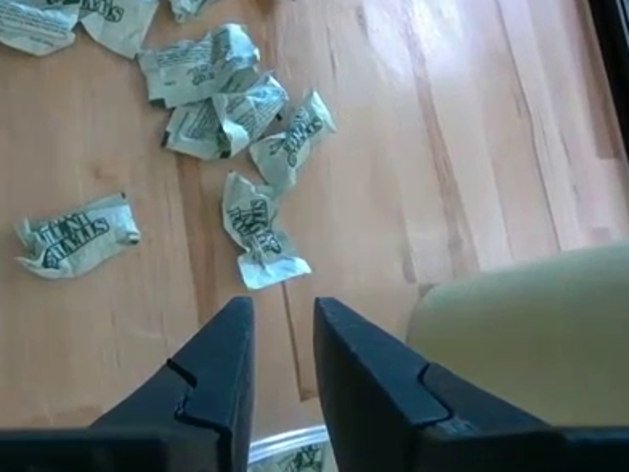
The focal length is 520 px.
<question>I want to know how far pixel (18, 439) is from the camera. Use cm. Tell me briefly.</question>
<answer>Depth: 3.2 cm.</answer>
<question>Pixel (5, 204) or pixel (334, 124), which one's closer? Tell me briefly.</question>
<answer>Pixel (5, 204) is closer.</answer>
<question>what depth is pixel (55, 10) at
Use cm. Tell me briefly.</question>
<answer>It's about 18.8 cm away.</answer>
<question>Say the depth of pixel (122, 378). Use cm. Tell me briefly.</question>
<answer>19.0 cm from the camera.</answer>
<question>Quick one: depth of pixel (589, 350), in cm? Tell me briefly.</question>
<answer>Approximately 20.4 cm.</answer>
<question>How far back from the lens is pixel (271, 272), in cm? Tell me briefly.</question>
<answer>Pixel (271, 272) sits about 22.6 cm away.</answer>
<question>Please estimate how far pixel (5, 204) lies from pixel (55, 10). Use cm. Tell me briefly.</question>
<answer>~7.7 cm</answer>
